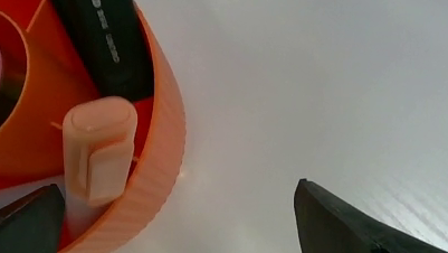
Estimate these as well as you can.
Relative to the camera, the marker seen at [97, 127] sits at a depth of 146 millimetres.
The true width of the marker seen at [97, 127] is 23 millimetres.
